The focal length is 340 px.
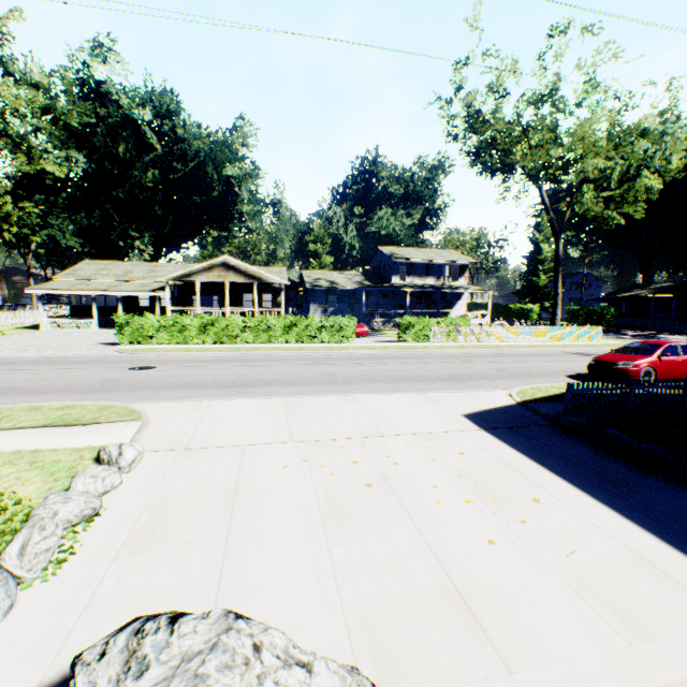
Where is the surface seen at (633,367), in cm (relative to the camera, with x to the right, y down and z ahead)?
(1080, 90, 1278)

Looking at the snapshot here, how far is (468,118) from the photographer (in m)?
26.8

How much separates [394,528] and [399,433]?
3.46 m

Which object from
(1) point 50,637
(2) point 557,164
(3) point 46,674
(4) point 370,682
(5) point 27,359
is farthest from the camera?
(2) point 557,164

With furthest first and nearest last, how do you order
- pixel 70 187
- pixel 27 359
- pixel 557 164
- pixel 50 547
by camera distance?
pixel 70 187, pixel 557 164, pixel 27 359, pixel 50 547

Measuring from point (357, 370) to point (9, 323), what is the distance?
3701cm

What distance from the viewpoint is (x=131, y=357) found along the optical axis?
17.0 m

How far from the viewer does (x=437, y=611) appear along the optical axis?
3.44 metres

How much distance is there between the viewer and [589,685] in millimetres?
2799

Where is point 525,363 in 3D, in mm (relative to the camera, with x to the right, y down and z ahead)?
(9394, 1025, 17734)

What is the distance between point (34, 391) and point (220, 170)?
55.7 meters

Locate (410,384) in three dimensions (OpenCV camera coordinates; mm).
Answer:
(2467, 1520, 12633)

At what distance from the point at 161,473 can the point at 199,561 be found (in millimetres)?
2489

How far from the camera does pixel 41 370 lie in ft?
45.2

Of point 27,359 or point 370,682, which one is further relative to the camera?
point 27,359

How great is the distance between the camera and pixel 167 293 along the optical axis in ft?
99.0

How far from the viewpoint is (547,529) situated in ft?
15.5

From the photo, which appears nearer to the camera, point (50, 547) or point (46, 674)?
point (46, 674)

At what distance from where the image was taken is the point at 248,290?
3631 centimetres

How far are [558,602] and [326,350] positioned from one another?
17050 millimetres

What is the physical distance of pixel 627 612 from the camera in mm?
3471

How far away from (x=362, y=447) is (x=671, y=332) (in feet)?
168

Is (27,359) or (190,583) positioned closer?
(190,583)
